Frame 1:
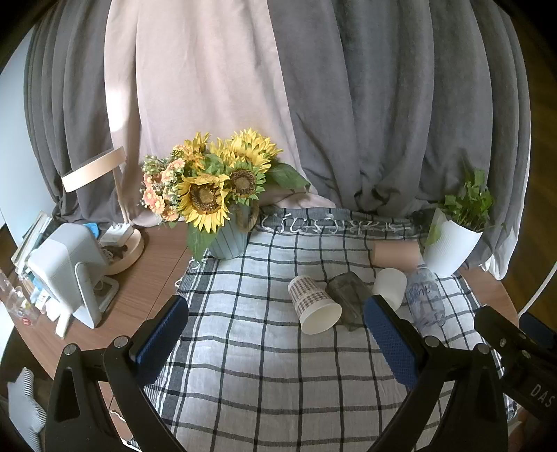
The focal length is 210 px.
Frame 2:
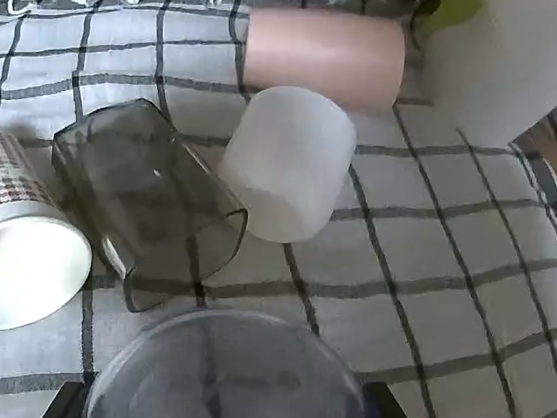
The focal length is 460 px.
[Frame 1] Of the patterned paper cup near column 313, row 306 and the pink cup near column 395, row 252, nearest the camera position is the patterned paper cup.
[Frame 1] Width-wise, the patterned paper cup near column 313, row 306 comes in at 59 mm.
